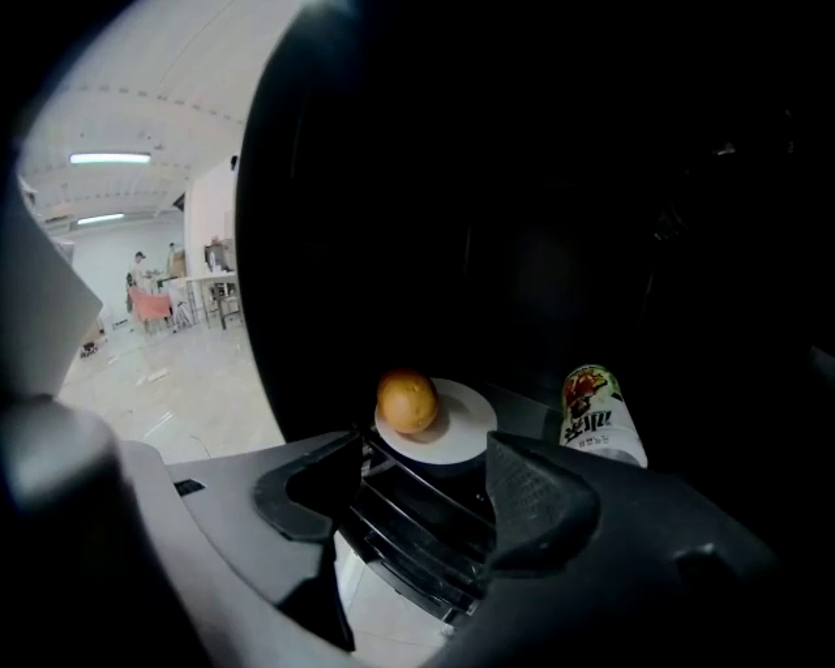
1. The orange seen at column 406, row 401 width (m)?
0.066 m.
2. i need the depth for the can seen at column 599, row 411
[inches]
5.8 in.
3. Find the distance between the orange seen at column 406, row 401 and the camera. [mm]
190 mm.
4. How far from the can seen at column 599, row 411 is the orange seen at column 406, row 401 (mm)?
194 mm.
